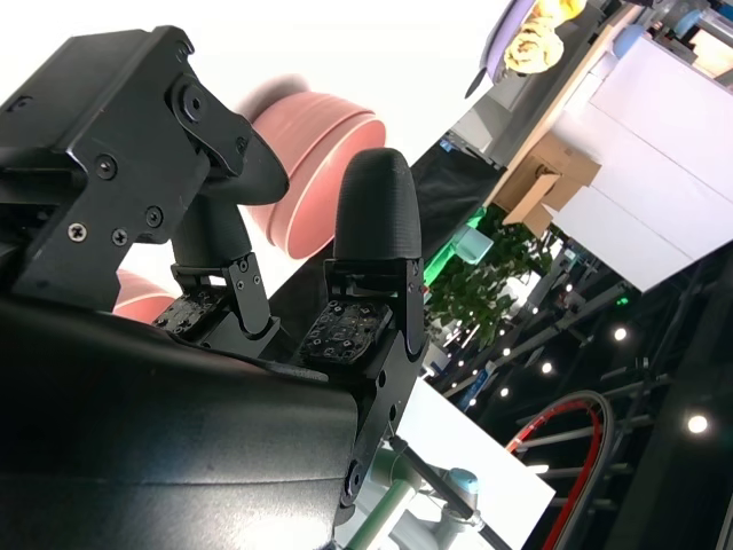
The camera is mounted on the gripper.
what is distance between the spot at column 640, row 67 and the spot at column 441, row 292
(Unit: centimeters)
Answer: approx. 214.4 centimeters
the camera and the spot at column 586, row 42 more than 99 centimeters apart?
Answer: yep
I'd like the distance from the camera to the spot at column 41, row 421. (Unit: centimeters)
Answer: approx. 4.8 centimeters
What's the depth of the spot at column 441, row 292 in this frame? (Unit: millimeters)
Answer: approx. 3629 millimeters
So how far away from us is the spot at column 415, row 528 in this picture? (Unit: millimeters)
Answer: approx. 1516 millimeters
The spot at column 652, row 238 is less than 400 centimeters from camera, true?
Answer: yep
